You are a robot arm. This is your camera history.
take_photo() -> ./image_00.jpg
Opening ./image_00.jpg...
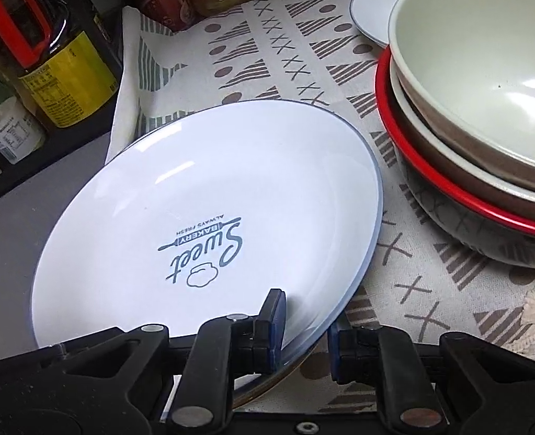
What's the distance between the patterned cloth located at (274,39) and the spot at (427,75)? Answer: 0.220 m.
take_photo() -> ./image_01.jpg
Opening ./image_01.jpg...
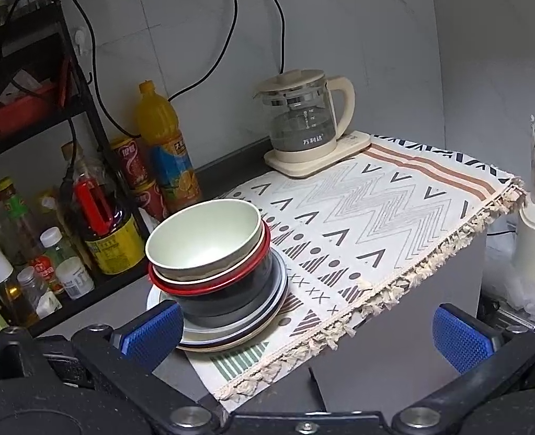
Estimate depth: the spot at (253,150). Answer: 0.941 m.
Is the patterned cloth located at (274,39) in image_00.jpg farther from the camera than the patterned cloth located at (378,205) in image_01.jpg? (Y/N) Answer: N.
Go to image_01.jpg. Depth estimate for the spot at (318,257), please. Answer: 0.595 m.
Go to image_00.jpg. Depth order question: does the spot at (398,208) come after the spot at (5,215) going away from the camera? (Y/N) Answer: N.
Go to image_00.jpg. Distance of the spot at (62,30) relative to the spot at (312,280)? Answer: 0.309 m.
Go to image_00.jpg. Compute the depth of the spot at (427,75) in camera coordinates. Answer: 0.181 m.
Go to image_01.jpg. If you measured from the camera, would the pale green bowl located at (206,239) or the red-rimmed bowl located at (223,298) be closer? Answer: The red-rimmed bowl.
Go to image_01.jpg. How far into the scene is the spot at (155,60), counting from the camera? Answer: 0.766 m.
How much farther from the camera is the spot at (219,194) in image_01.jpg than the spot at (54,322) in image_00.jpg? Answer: 0.676 m.
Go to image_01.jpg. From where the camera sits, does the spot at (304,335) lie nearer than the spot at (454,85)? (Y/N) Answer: Y.
